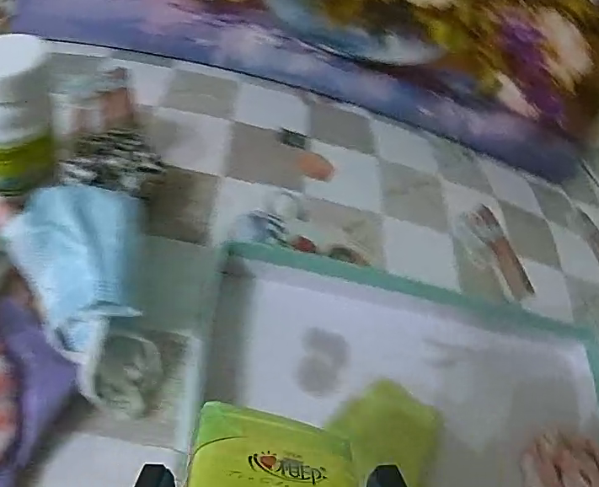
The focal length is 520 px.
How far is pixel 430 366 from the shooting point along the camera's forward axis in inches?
12.42

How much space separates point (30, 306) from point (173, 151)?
171mm

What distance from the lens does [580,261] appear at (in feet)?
1.490

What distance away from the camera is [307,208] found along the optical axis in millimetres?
374

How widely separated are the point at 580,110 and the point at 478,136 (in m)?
0.124

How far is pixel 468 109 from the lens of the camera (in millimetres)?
492

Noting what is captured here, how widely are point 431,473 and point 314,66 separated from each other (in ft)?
1.188

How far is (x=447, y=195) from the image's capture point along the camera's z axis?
0.438 m

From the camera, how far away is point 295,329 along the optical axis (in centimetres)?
30.1

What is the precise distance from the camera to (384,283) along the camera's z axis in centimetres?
31.9

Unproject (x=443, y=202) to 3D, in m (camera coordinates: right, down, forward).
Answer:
(0.122, -0.037, 0.429)

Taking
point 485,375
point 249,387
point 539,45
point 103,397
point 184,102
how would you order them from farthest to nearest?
point 539,45 > point 184,102 > point 485,375 > point 249,387 > point 103,397

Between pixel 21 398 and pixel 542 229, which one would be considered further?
pixel 542 229

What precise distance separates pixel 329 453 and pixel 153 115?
13.18 inches

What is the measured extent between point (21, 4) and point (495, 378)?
515 millimetres

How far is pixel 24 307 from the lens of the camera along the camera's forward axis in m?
0.236

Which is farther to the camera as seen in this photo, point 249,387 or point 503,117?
point 503,117

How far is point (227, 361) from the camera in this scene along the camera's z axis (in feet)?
0.902

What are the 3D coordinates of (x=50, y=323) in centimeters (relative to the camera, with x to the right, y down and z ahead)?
(-11.8, 3.5, 22.5)

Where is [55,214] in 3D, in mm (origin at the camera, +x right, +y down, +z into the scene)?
(-121, -18, 239)

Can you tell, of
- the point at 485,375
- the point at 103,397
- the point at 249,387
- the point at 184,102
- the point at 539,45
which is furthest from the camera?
the point at 539,45

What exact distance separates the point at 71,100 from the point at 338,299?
10.42 inches

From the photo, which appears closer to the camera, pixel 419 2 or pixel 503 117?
pixel 419 2
